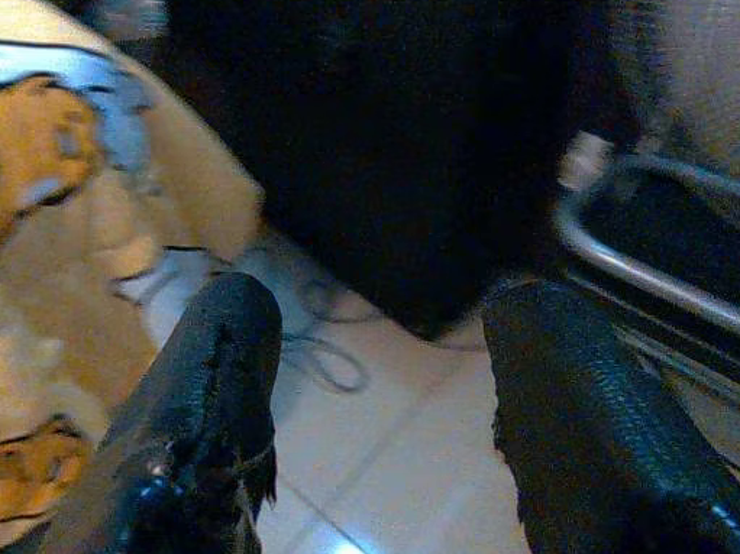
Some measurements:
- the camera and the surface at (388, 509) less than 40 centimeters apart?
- no
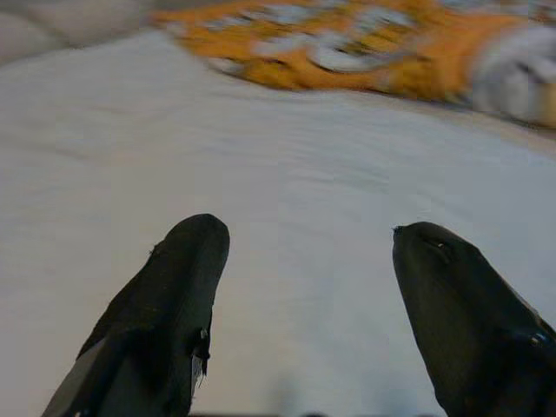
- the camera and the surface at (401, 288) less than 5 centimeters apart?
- no
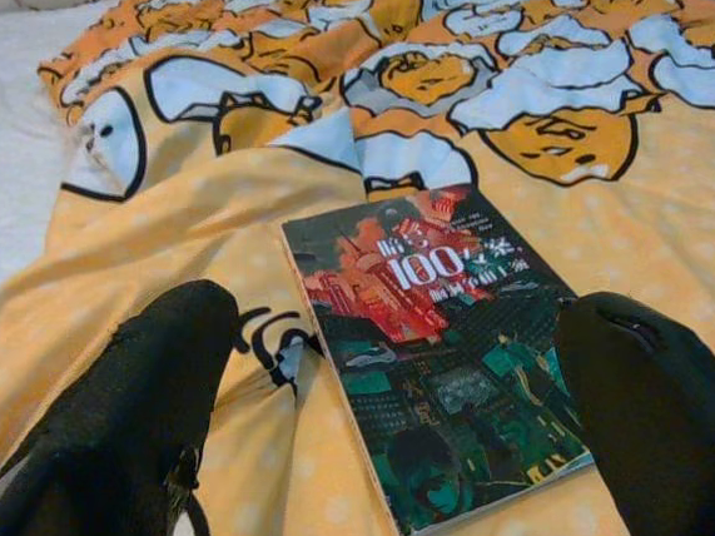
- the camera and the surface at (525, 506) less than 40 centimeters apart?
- yes
